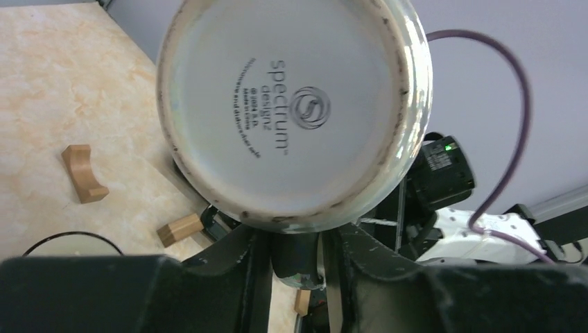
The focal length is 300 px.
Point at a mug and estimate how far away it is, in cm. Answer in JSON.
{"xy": [295, 79], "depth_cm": 9.5}
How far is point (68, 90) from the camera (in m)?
0.45
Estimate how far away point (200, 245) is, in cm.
50.3
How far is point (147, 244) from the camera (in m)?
0.43
